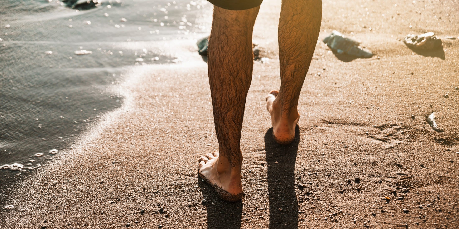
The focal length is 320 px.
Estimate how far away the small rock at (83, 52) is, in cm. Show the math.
Edges: (74, 53), (92, 51)
Real size ≈ 17.4 cm
Size in pixels = √((92 - 74)² + (53 - 51)²) = 18 px
Depth = focal length × real size / size in pixels = 320 × 17.4 / 18 = 309.3 cm
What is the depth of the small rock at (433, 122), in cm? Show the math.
Edges: (432, 112), (441, 132)
Real size ≈ 13.4 cm
Size in pixels = √((441 - 432)² + (132 - 112)²) = 22 px
Depth = focal length × real size / size in pixels = 320 × 13.4 / 22 = 194.9 cm
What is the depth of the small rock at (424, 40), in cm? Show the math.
Edges: (405, 43), (441, 39)
Real size ≈ 32.4 cm
Size in pixels = √((441 - 405)² + (43 - 39)²) = 36 px
Depth = focal length × real size / size in pixels = 320 × 32.4 / 36 = 288.0 cm
